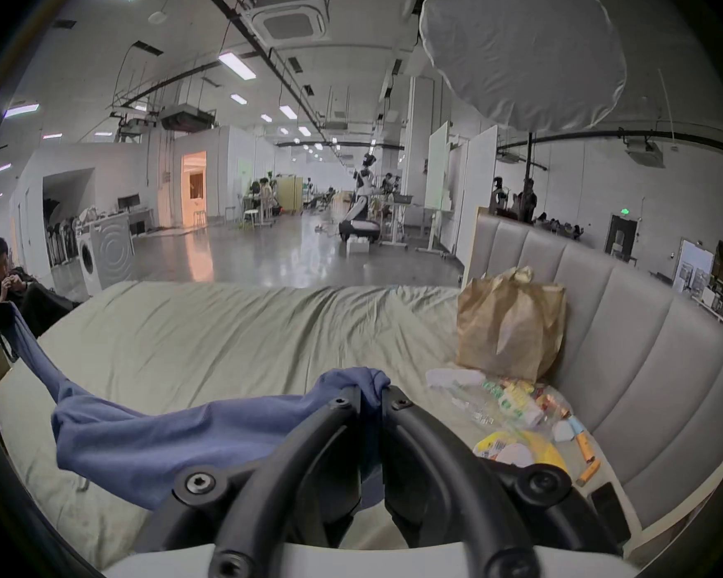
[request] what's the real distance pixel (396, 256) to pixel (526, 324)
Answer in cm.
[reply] It's about 298.4 cm.
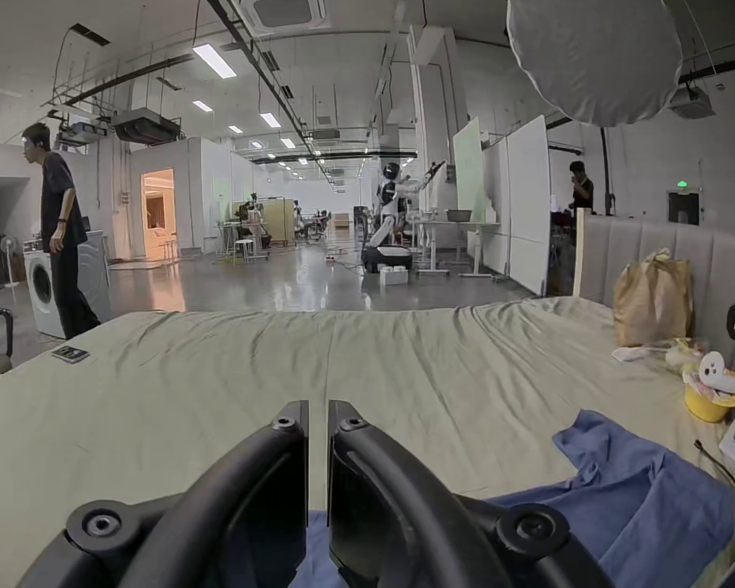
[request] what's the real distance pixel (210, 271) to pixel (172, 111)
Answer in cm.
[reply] It's about 459.9 cm.
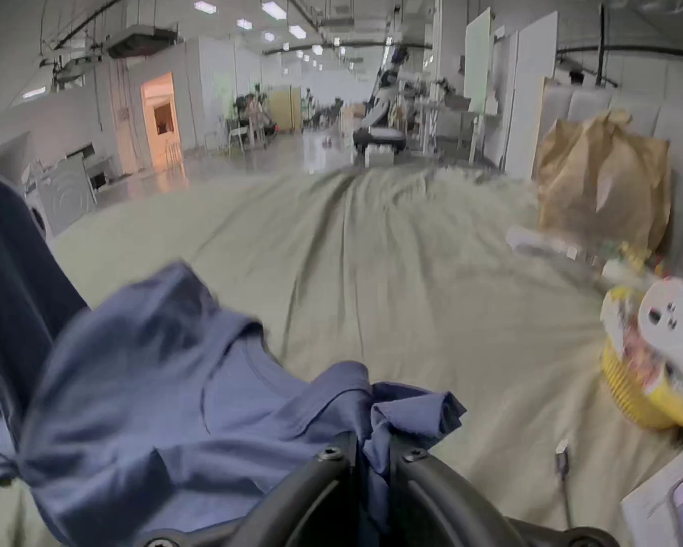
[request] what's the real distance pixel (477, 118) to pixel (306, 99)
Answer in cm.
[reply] It's about 431.4 cm.
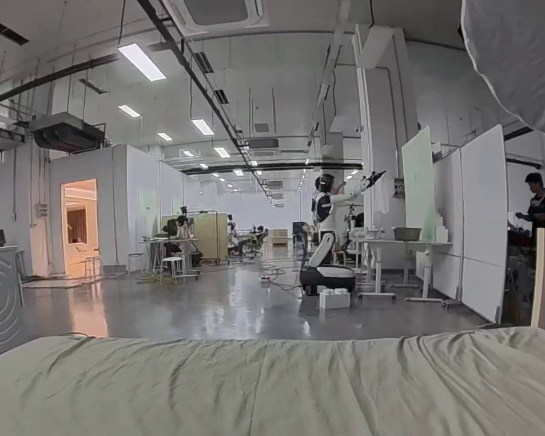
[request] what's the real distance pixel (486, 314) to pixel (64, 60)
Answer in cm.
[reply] It's about 729.2 cm.
